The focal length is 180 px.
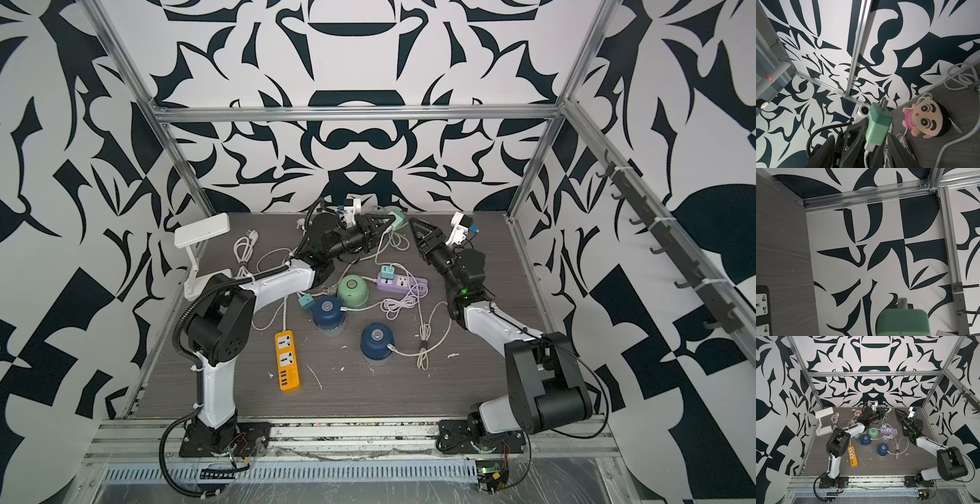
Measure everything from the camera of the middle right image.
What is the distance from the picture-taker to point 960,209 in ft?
1.94

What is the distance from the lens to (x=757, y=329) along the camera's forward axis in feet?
1.07

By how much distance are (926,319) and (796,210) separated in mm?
572

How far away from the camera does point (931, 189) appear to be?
59.7 cm

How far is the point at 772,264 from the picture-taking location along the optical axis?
0.44 meters

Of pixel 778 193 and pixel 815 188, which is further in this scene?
pixel 815 188

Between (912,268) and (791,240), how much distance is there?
365 mm

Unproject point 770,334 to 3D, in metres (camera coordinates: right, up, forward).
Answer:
(-0.172, -0.143, 0.352)

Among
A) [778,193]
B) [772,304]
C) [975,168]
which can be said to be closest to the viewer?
[772,304]

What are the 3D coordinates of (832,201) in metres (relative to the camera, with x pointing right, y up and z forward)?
(-0.109, 0.151, 0.651)

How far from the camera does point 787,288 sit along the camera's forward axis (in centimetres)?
47.0

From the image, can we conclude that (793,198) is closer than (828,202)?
Yes

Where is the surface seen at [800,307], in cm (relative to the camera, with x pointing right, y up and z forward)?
(-17.2, -14.2, 50.8)

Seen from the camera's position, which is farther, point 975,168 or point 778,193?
point 975,168

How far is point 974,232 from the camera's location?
0.57 m

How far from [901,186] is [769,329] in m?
0.52

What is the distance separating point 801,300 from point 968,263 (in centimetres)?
52.3

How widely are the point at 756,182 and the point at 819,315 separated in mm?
394

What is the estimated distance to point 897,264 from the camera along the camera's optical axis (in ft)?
2.00

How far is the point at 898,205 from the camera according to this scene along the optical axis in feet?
2.10

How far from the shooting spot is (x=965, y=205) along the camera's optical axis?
59.0 cm

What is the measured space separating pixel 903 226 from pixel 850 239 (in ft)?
0.61

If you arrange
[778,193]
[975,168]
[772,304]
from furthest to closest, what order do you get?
[975,168], [778,193], [772,304]
